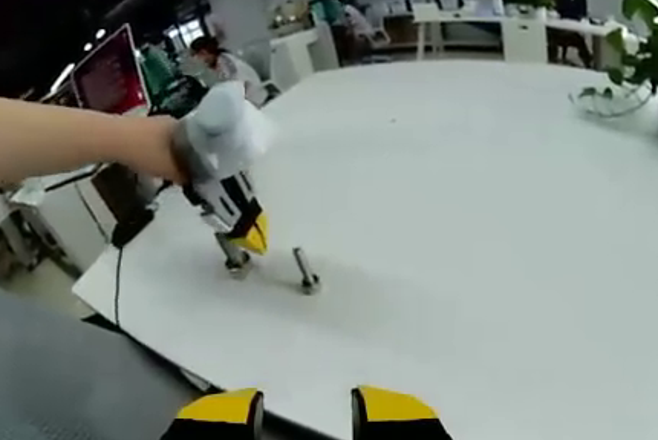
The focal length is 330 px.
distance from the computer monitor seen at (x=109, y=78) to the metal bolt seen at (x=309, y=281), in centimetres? roughly 80.7cm
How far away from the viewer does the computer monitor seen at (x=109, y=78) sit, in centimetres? Depth: 70.4cm.
